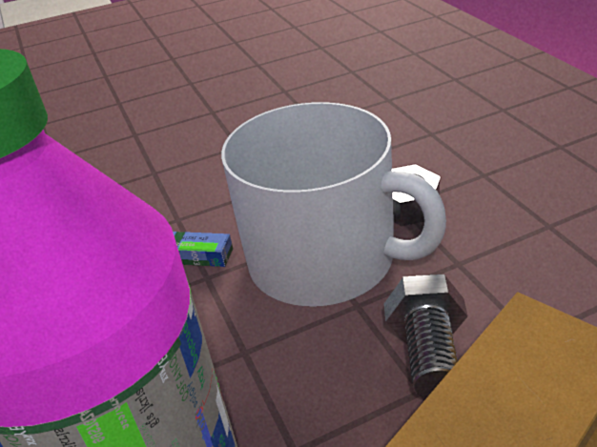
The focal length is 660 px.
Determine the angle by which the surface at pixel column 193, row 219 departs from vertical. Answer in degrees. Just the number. 90
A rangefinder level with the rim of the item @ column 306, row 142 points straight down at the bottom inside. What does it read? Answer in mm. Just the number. 65
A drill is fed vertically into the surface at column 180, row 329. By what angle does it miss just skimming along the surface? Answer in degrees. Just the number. 1
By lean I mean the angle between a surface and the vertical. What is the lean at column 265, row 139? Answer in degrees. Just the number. 0
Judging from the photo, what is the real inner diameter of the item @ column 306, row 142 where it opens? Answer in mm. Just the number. 77
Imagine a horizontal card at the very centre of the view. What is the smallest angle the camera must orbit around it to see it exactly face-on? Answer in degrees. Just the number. 53
